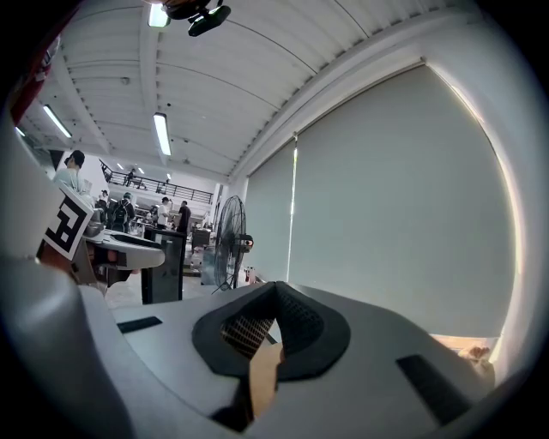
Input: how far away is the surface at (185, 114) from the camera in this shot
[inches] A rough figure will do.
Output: 60 inches.
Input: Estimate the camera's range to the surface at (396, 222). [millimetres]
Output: 602 millimetres.
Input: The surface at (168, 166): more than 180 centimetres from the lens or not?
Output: Yes.
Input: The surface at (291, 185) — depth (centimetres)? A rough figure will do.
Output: 155 centimetres.
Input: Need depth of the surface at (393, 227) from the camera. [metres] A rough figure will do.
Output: 0.62 metres.
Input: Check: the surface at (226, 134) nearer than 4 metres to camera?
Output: Yes.
